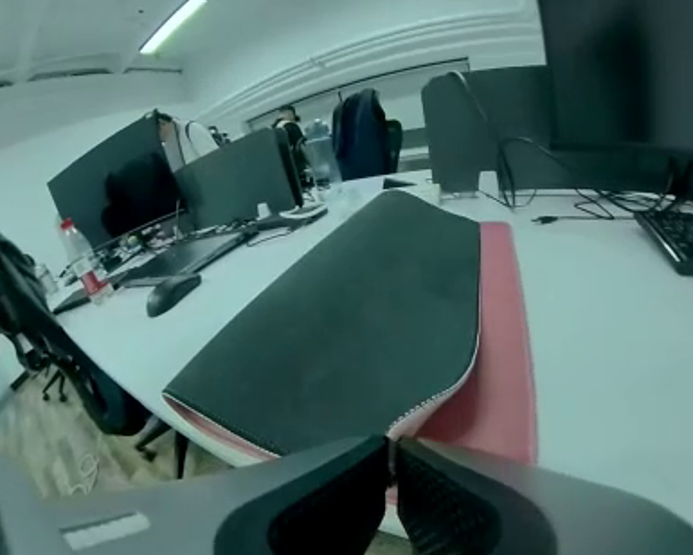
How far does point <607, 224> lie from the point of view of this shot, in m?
0.287 m
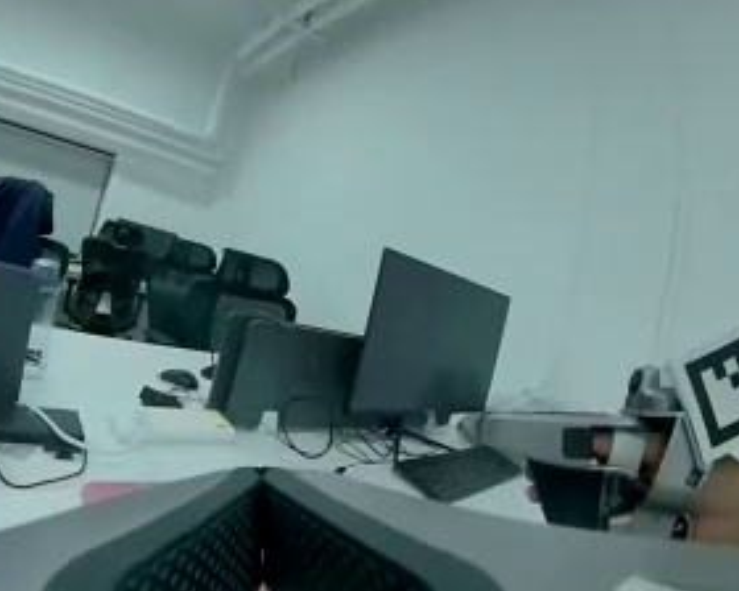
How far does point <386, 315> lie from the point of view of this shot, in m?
0.851 m
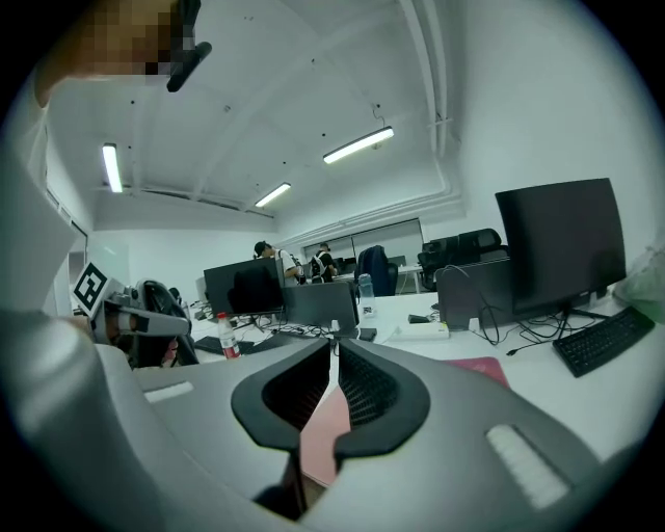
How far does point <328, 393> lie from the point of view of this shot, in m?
0.353 m
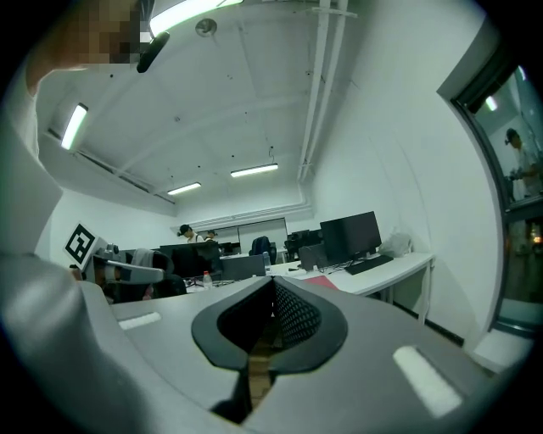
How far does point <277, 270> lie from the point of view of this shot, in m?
1.454 m
